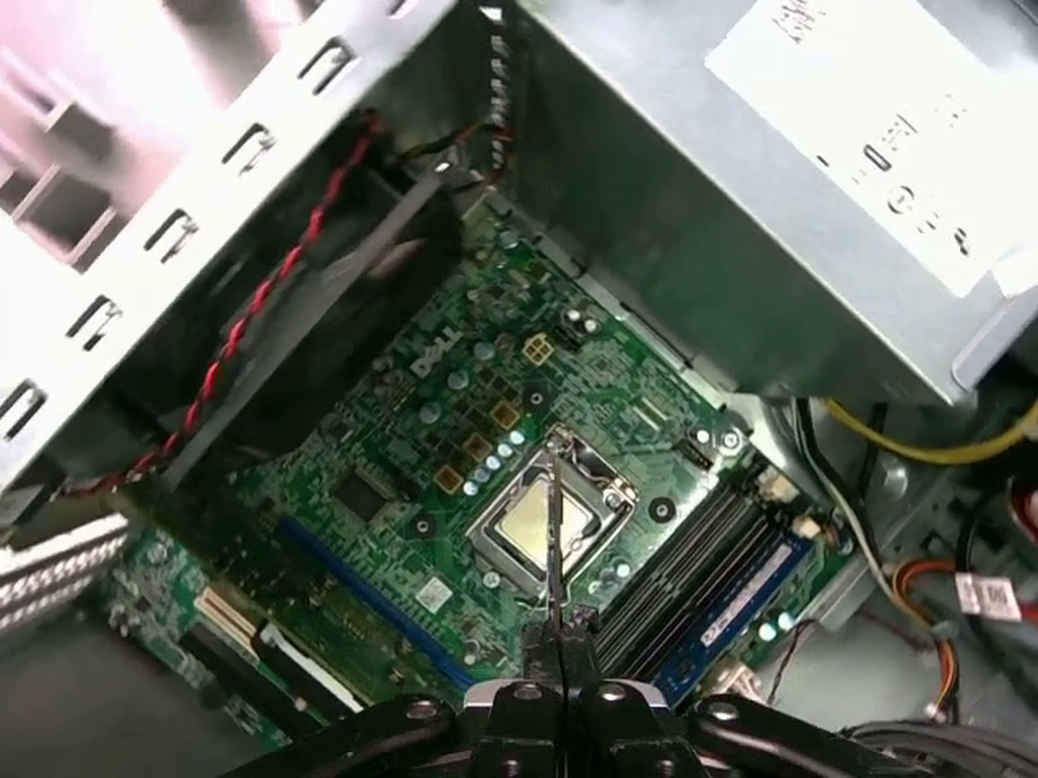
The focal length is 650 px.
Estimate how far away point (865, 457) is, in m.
0.300
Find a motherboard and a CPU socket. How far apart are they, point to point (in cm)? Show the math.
Motherboard: pixel (386, 542), depth ~ 28.2 cm
CPU socket: pixel (510, 530), depth ~ 27.7 cm
Difference in the image plane ~ 5.4 cm
Depth difference = 28.2 - 27.7 = 0.5 cm
Straight-line distance = sqrt(difference in the image plane**2 + depth difference**2) = sqrt(5.4**2 + 0.5**2) = 5.4 cm
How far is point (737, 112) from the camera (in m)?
0.141
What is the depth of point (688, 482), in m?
0.286
